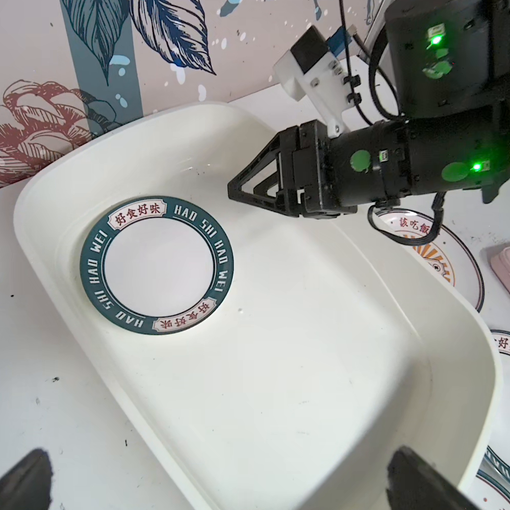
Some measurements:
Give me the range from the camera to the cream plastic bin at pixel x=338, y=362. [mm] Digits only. 402
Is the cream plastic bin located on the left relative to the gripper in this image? No.
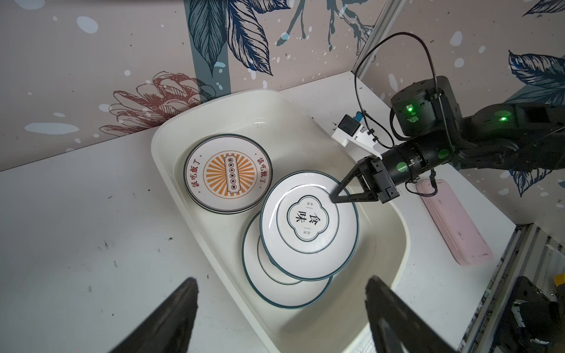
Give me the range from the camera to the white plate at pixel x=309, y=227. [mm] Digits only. 373
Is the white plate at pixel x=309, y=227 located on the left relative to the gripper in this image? No.
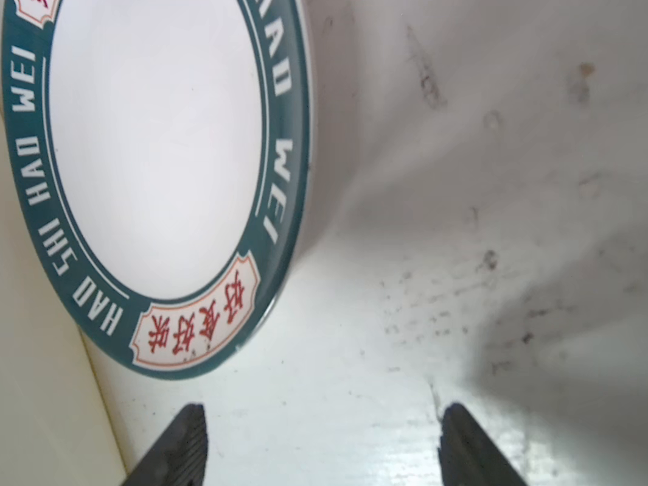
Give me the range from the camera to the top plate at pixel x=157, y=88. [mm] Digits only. 153
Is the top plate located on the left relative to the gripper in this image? Yes.
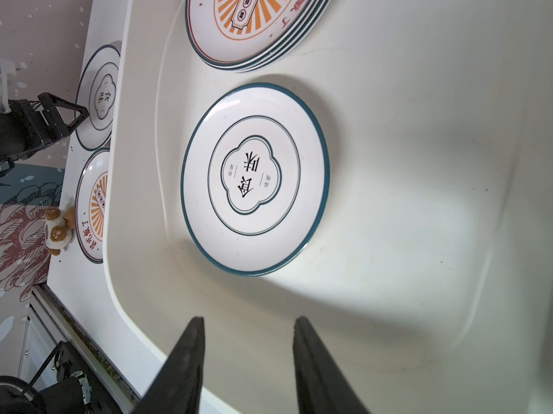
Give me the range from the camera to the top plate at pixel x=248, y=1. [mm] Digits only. 263
